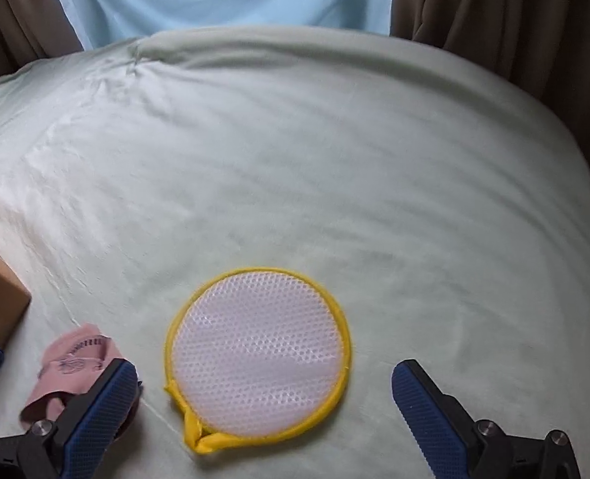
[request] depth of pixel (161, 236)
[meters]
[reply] Maybe 0.218 meters.
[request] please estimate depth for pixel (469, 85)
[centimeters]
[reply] Roughly 31.9 centimeters.
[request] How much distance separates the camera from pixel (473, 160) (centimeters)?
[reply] That's 26.3 centimeters.
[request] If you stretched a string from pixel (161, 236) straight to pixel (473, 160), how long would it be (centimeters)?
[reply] Approximately 29.8 centimeters.
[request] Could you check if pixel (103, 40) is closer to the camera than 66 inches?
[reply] yes
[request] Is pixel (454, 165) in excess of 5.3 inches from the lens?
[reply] yes
